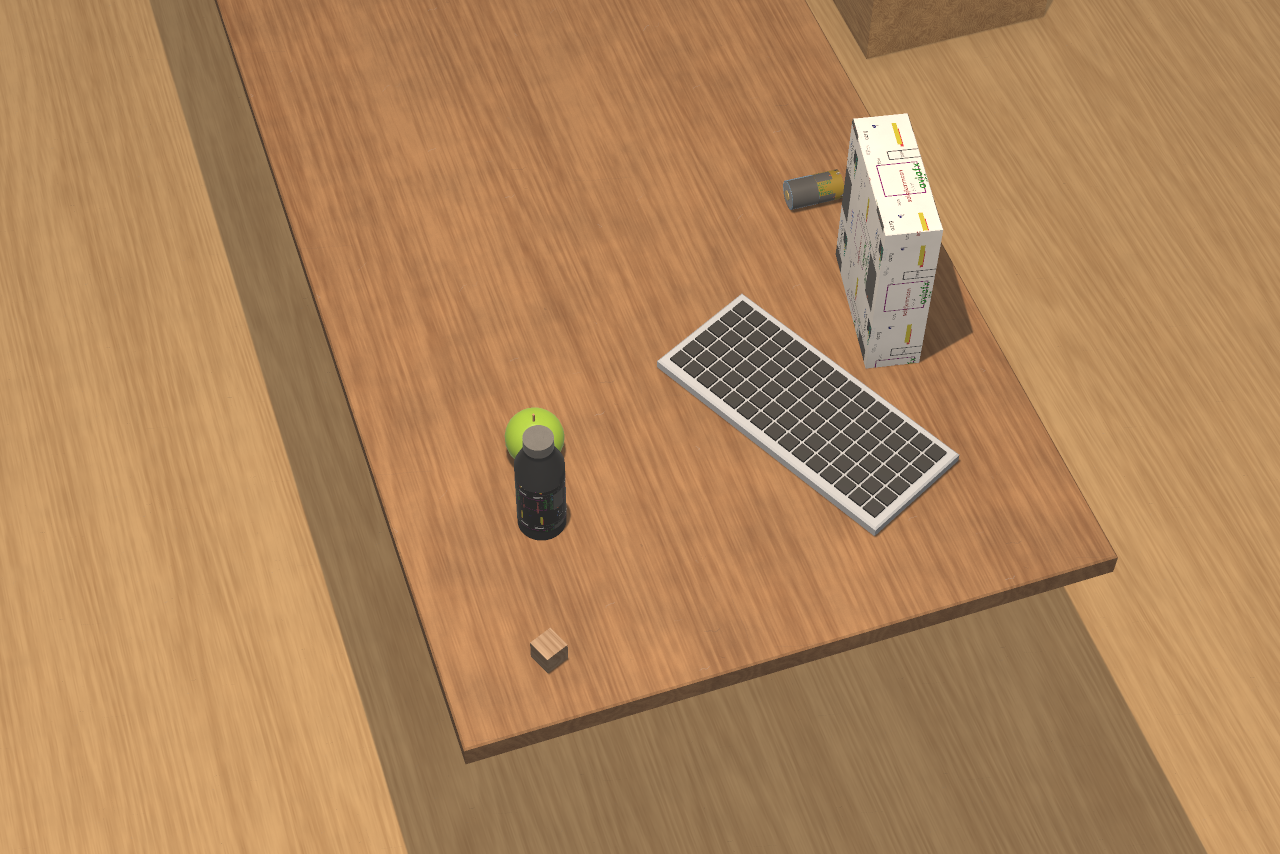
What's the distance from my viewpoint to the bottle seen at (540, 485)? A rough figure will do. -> 7 ft
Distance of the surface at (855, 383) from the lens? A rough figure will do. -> 7 ft
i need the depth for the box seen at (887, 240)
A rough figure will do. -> 7 ft
